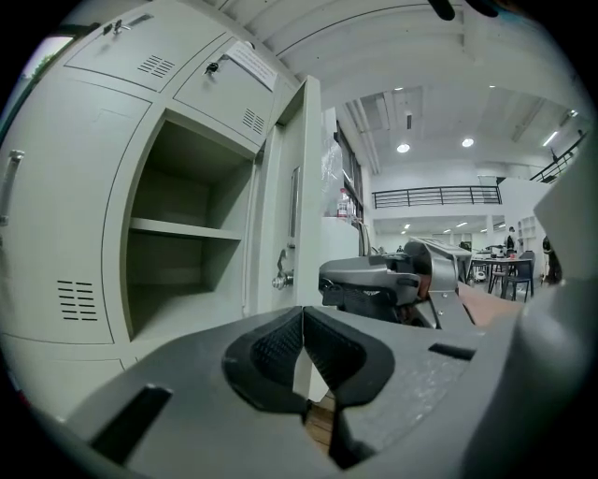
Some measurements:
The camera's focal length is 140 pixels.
From where the picture was taken, point (353, 122) is about 342 cm away.
The camera sees point (350, 138) at a depth of 395 cm.
Point (365, 132) is at a depth of 378 cm.
From the camera's viewpoint, the farther of point (348, 164) and point (429, 246) is point (348, 164).
Relative to the camera, point (363, 225) sits at a depth of 240 cm.
